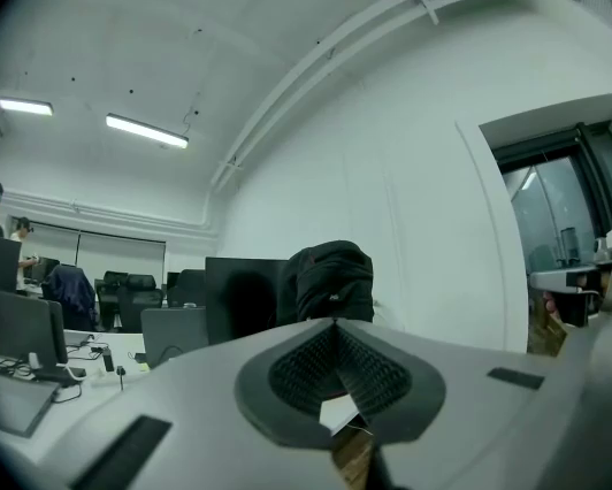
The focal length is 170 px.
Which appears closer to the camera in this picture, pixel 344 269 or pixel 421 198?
pixel 344 269

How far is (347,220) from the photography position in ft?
3.748

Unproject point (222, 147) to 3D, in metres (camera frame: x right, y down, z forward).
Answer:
(-1.466, -1.634, 2.629)

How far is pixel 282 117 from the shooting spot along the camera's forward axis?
1986 millimetres

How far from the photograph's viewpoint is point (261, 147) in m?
2.436

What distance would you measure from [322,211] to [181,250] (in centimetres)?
303.4

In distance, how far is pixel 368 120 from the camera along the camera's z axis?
1.070 meters

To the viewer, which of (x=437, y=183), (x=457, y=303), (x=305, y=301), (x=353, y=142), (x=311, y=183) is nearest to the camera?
(x=305, y=301)

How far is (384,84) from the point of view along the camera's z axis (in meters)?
0.968

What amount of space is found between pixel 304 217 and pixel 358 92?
124.1cm

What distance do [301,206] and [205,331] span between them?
3.914 feet

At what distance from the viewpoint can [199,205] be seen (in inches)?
116.52

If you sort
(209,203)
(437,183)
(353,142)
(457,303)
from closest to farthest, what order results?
(457,303)
(437,183)
(353,142)
(209,203)

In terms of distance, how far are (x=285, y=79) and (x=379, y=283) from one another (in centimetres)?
184.2

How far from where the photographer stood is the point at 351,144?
1.176m

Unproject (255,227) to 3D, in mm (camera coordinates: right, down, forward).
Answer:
(-637, -223, 2183)

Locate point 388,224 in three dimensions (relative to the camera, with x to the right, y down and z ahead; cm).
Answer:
(47.1, -11.4, 92.1)

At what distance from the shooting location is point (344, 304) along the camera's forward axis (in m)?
0.456

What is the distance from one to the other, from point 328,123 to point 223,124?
1843mm

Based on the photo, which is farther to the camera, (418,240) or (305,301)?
(418,240)

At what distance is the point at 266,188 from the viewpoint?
2.112m

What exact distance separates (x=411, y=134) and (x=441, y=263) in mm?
796

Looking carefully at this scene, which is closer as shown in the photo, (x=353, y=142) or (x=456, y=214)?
(x=456, y=214)
